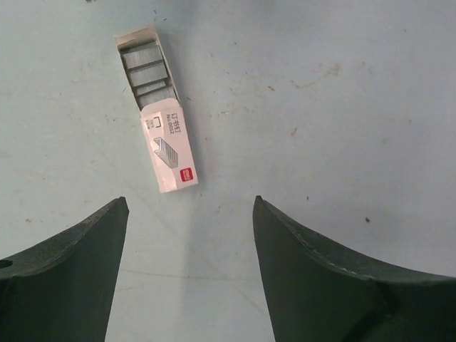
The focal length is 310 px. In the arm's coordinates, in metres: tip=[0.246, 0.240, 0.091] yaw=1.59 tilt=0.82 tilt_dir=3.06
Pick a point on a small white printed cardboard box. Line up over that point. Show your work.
Small white printed cardboard box: at (137, 44)
Going straight down, the gripper lands at: (179, 188)
Offset right in the image ≈ -0.028 m
Offset up in the image ≈ 0.100 m
Image right, in the arm's axes = (cos(yaw), sin(yaw)) = (cos(1.59), sin(1.59)) = (-0.019, 1.000)
Image up, in the arm's axes = (-sin(yaw), cos(yaw)) = (-1.000, -0.019)
Move = offset right × image right + offset up × image up = -0.028 × (-0.019, 1.000) + 0.100 × (-1.000, -0.019) = (-0.099, -0.030) m
New position = tip + move = (0.246, 0.240) + (-0.099, -0.030) = (0.147, 0.210) m
Length of the move = √((-0.099)² + (-0.030)²) = 0.103 m
Lined up before moving (within 0.02 m)? 0.103 ≥ 0.02, so no
